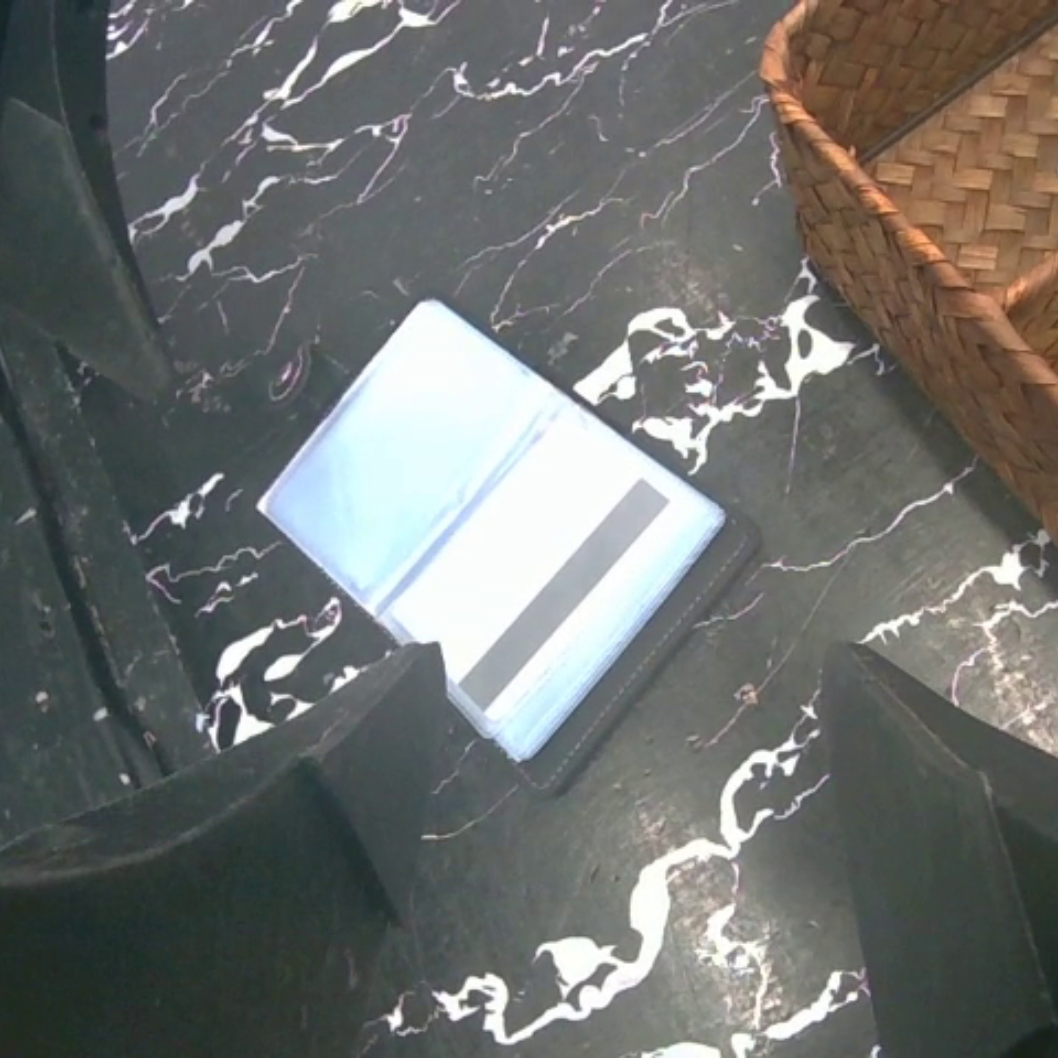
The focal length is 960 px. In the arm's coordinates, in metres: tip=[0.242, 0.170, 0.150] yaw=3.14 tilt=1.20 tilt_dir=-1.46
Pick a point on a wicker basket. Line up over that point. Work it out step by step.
Wicker basket: pixel (935, 93)
Where the gripper would land: (761, 743)
Offset right in the picture ≈ 0.068 m
Offset up in the picture ≈ 0.196 m
Picture right, in the arm's axes = (cos(yaw), sin(yaw)) = (cos(3.14), sin(3.14)) = (-1.000, 0.002)
Picture up, in the arm's axes = (-sin(yaw), cos(yaw)) = (-0.002, -1.000)
Move = offset right * picture right + offset up * picture up = 0.068 * (-1.000, 0.002) + 0.196 * (-0.002, -1.000) = (-0.068, -0.196) m
New position = tip + move = (0.242, 0.170) + (-0.068, -0.196) = (0.174, -0.026) m
Distance to move = sqrt((-0.068)^2 + (-0.196)^2) = 0.207 m
Already lined up (within 0.02 m)? 0.207 >= 0.02, so no
